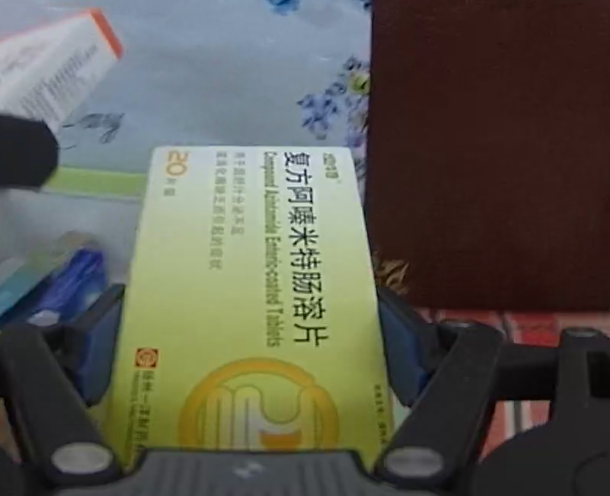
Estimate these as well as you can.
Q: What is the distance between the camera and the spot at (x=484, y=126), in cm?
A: Around 32.9 cm.
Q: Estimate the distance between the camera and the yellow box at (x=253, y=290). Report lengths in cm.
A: Around 13.1 cm.
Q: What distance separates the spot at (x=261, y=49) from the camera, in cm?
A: Around 31.2 cm.
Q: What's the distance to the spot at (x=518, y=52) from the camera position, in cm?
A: Around 30.2 cm.
